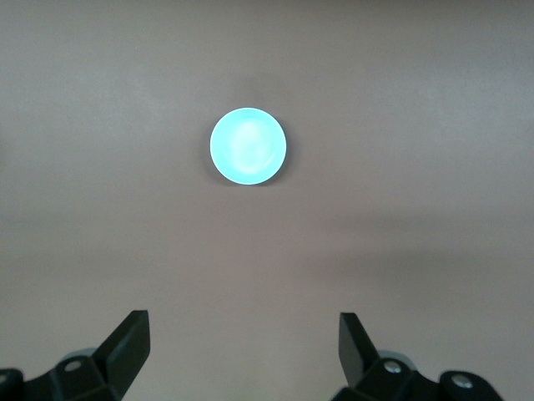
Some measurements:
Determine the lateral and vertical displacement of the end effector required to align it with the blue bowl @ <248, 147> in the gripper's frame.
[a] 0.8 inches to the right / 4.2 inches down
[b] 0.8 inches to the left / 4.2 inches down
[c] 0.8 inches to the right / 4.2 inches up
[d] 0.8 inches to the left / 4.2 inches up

[d]

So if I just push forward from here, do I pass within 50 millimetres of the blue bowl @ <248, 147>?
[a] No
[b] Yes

[a]

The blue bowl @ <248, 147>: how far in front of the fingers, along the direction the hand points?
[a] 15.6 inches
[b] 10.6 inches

[a]

